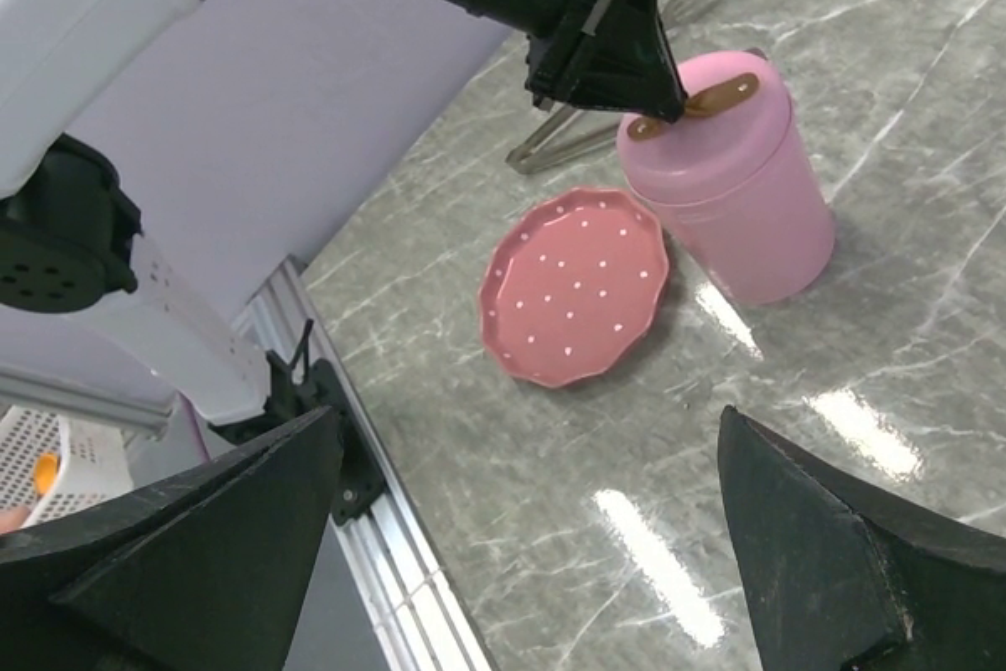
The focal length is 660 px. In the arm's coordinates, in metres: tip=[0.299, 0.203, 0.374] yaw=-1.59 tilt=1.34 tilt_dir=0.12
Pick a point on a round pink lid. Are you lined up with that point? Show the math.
Round pink lid: at (701, 160)
Spot straight below the gripper: (828, 566)
Offset right in the picture ≈ -0.004 m
Offset up in the picture ≈ 0.209 m
Picture right, in the arm's axes = (cos(yaw), sin(yaw)) = (cos(-1.59), sin(-1.59)) = (-0.019, -1.000)
Picture up, in the arm's axes = (-sin(yaw), cos(yaw)) = (1.000, -0.019)
Move = offset right × picture right + offset up × picture up = -0.004 × (-0.019, -1.000) + 0.209 × (1.000, -0.019) = (0.209, 0.000) m
Goal = tip + move = (0.299, 0.203) + (0.209, 0.000) = (0.508, 0.203) m
Distance to move = √(0.209² + 0.000²) = 0.209 m
Lined up (within 0.02 m)? 0.209 ≥ 0.02, so no
